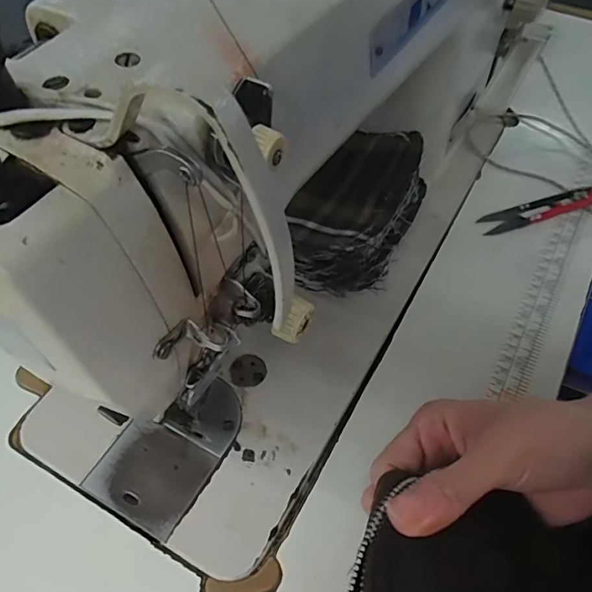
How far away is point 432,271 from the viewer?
0.423 m

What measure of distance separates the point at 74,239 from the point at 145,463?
21.0 cm

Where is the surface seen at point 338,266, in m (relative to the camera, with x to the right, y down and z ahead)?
(0.028, -0.019, 0.337)

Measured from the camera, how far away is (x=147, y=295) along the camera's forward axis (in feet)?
0.525

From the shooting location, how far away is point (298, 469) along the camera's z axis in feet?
0.997

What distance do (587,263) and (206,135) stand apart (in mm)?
351

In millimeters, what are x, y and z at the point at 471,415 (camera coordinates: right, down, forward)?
(81, 56, 231)

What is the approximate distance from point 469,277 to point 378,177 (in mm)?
127

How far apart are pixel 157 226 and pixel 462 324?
333 millimetres

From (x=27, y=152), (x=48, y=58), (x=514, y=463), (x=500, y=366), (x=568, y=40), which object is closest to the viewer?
(x=27, y=152)

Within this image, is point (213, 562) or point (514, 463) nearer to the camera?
point (514, 463)

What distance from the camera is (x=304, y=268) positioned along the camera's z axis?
340 mm

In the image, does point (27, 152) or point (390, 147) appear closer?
point (27, 152)

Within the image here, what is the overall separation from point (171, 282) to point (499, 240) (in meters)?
0.319

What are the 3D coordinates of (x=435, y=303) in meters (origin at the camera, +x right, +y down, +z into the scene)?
(0.119, 0.007, 0.430)

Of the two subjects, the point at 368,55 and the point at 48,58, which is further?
the point at 368,55

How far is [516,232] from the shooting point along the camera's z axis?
40.8cm

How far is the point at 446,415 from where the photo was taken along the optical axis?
0.234 m

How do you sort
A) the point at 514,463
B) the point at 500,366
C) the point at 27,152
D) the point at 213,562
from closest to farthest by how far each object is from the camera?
the point at 27,152, the point at 514,463, the point at 213,562, the point at 500,366

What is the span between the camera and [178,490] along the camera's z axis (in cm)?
29.7

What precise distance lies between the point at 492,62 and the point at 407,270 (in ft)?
0.760

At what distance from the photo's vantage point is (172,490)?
297 mm

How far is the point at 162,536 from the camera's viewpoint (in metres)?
0.283
